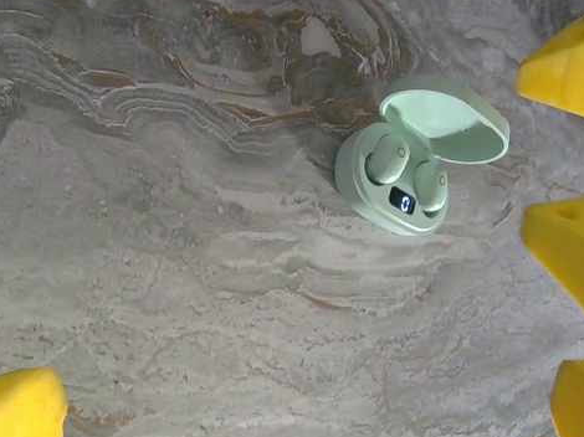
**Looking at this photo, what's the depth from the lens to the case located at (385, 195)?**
Roughly 20.0 cm.

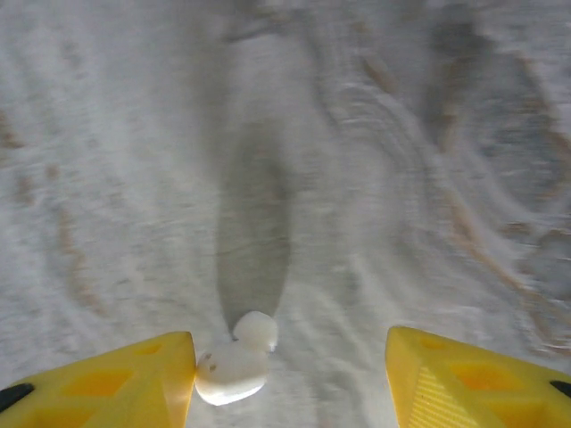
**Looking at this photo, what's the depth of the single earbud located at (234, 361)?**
Roughly 9.7 cm.

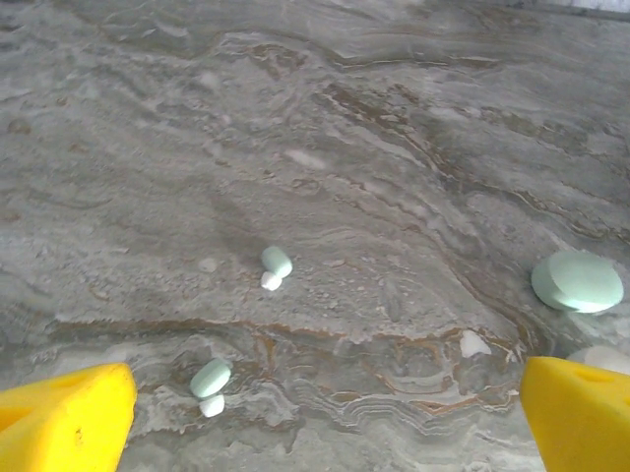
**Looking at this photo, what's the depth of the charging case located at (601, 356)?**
Roughly 24.3 cm.

